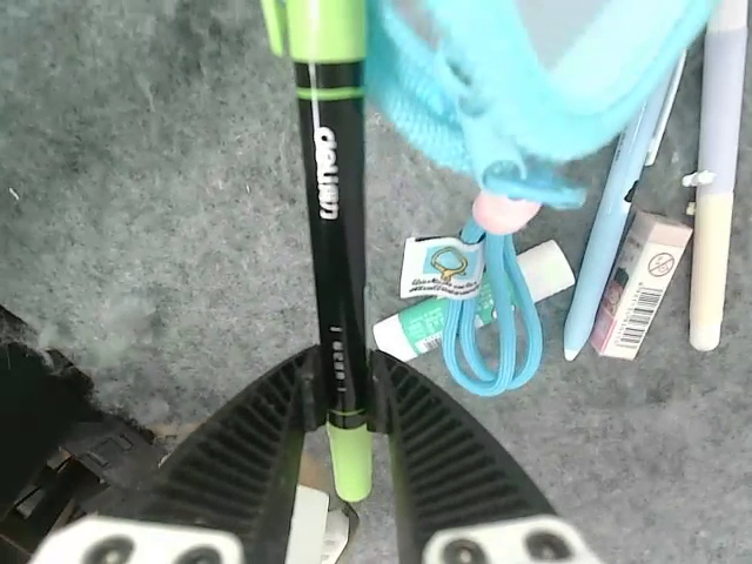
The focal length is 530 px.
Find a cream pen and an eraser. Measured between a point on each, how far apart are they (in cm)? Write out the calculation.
Cream pen: at (707, 212), depth ~ 20.2 cm
Eraser: at (640, 283), depth ~ 20.7 cm
Difference across the image ~ 3.6 cm
Depth difference = 20.7 - 20.2 = 0.5 cm
Straight-line distance = sqrt(difference across the image**2 + depth difference**2) = sqrt(3.6**2 + 0.5**2) = 3.6 cm
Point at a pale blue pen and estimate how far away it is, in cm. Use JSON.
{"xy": [617, 235], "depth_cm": 20.4}
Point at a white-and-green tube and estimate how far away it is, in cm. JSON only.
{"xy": [541, 270], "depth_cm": 20.2}
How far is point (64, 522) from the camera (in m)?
0.263
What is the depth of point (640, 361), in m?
0.238
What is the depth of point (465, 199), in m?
0.206
